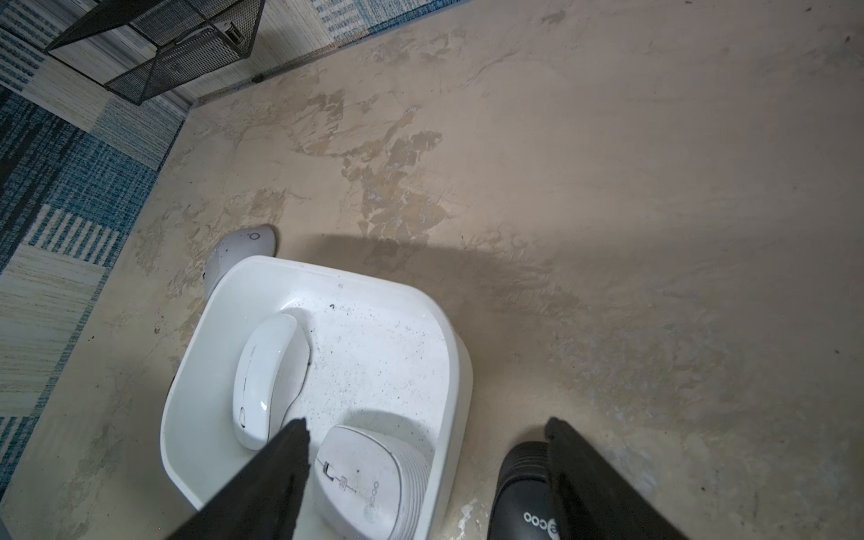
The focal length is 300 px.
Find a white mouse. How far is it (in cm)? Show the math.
Location: (274, 358)
Edge pixels: (236, 370), (299, 391)
Apparent size = sqrt((299 - 236)^2 + (391 - 370)^2) = 66 px
Actual size: about 5.9 cm
Depth = focal length * actual size / apparent size = 300 * 5.9 / 66 = 26.8 cm
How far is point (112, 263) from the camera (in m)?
0.598
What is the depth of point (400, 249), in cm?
28.6
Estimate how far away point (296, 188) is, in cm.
39.1
